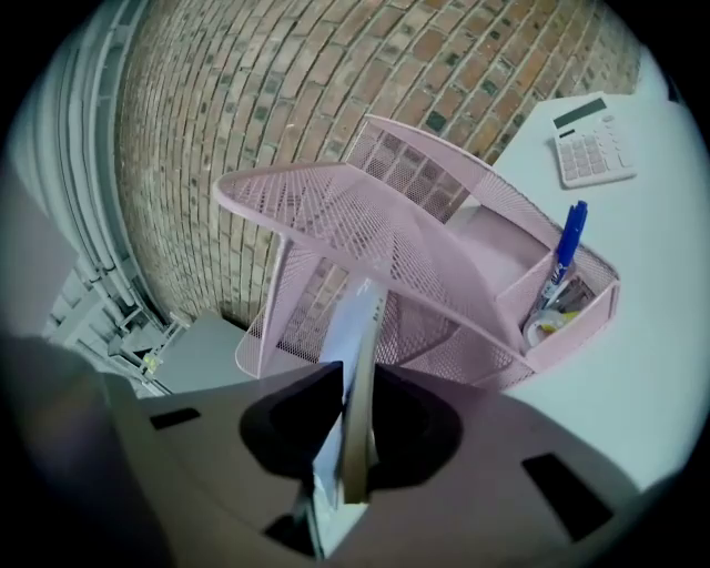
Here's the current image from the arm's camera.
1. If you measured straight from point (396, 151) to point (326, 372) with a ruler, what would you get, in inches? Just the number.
17.6
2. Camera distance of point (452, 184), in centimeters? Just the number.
35.3
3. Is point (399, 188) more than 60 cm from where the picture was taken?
No.
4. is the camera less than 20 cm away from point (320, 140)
No.
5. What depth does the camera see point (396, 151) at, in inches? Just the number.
13.0
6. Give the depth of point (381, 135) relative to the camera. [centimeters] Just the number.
31.1
